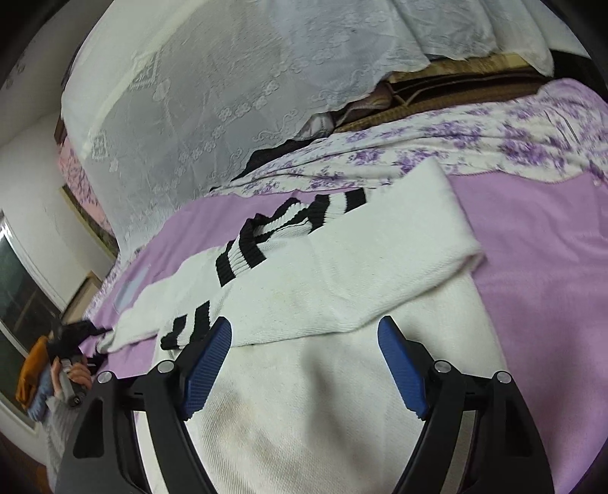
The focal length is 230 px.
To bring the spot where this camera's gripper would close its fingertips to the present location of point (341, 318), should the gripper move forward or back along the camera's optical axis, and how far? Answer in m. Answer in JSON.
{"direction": "forward", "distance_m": 0.031}

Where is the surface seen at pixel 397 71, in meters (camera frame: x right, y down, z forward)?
(0.208, -0.424, 0.375)

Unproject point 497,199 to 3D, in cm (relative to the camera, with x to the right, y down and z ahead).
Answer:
(18.0, -5.5, 16.0)

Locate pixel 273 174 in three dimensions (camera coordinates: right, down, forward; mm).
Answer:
(-73, -185, 491)

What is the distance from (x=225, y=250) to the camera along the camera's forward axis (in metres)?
0.347

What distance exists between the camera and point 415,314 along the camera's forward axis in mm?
135

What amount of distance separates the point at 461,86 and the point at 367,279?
0.561m

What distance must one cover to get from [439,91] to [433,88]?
0.053 ft

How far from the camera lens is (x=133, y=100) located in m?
0.524

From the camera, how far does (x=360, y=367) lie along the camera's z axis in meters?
0.128

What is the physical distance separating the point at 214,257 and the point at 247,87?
19.64 inches

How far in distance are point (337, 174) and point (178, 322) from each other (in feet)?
1.034

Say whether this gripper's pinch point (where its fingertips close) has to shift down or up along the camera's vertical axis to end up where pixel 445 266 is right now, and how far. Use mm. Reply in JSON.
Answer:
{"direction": "up", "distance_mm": 31}

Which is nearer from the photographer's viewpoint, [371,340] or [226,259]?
[371,340]

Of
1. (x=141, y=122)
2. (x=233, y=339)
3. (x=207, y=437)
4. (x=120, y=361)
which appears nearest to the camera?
(x=207, y=437)

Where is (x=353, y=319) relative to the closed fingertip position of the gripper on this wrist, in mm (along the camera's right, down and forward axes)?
(31, 5, 26)

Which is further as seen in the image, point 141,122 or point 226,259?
point 141,122

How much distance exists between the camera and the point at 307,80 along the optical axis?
1.498 ft

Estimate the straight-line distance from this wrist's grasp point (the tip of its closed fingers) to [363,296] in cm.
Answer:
5.1

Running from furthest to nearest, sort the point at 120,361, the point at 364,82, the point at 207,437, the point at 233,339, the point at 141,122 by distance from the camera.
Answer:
1. the point at 141,122
2. the point at 364,82
3. the point at 120,361
4. the point at 233,339
5. the point at 207,437

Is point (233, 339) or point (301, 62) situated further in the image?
point (301, 62)

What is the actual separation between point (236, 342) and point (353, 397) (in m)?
0.113

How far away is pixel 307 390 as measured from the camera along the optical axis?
5.20 inches

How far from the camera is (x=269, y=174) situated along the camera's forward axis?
501 millimetres

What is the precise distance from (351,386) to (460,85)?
0.631m

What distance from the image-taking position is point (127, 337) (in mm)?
303

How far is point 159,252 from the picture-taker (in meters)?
0.579
